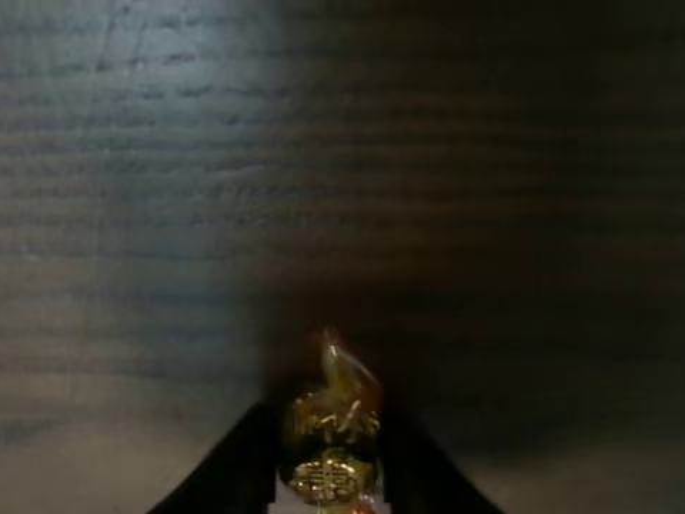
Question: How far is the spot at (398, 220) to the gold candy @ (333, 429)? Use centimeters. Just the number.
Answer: 3.8

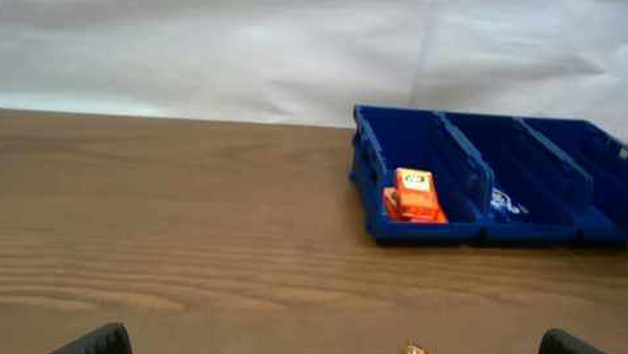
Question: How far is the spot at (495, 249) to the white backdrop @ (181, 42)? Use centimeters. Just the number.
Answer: 45.4

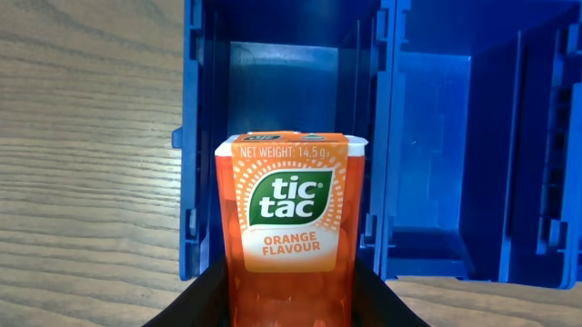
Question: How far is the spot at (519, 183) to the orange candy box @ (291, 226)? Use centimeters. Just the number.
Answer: 17.1

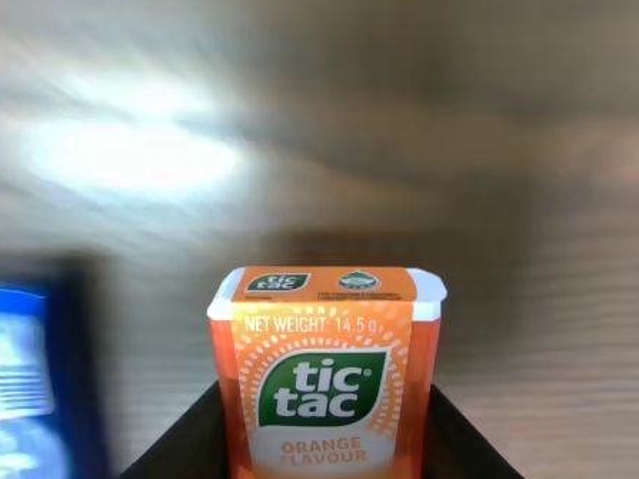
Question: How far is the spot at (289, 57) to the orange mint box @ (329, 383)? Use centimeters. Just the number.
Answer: 7.3

